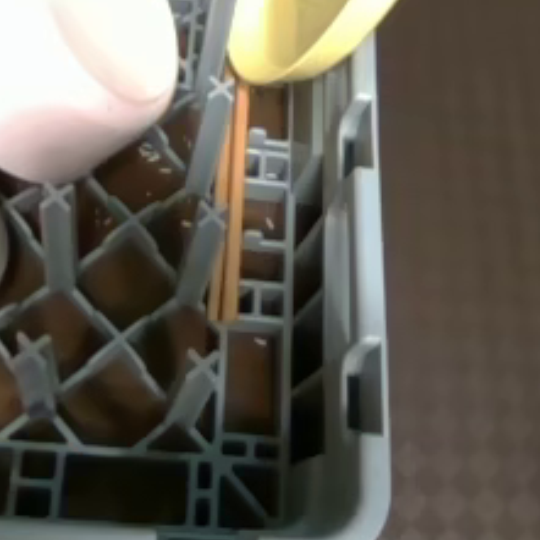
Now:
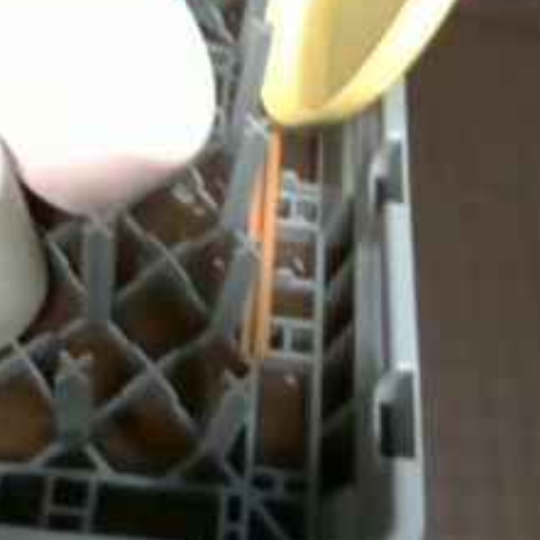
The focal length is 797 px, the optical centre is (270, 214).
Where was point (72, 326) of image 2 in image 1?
[35, 295]
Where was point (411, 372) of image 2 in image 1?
[379, 344]
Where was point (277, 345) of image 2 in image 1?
[246, 310]
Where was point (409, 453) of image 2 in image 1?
[376, 426]
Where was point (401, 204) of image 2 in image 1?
[370, 167]
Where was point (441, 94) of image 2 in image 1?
[414, 36]
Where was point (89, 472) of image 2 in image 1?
[57, 444]
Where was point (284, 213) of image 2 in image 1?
[253, 172]
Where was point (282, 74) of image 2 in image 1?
[248, 29]
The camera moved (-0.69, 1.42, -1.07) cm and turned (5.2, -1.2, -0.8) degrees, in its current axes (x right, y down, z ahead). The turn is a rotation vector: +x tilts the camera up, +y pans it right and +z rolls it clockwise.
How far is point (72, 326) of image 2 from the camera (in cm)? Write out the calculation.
In image 1: (35, 295)
Lens distortion: small
Corrected for the turn = (35, 295) rotated by (-5.2, 1.2, 0.8) degrees = (48, 365)
Shift in y = 365 - 326 = 39 px
Pixels from centre = 365 - 214 = 151 px
Depth = (focal length * move down - pixels from centre * move ahead) / shift = (797 * 1.42 - 151 * (-1.07)) / 39 = (1131.74 - (-161.57)) / 39 = 1293.31 / 39 = 33.2 cm
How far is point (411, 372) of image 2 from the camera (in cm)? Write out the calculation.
In image 1: (379, 344)
Lens distortion: small
Corrected for the turn = (379, 344) rotated by (-5.2, 1.2, 0.8) degrees = (396, 422)
Shift in y = 422 - 372 = 50 px
Pixels from centre = 422 - 214 = 208 px
Depth = (focal length * move down - pixels from centre * move ahead) / shift = (797 * 1.42 - 208 * (-1.07)) / 50 = (1131.74 - (-222.56)) / 50 = 1354.3 / 50 = 27.1 cm
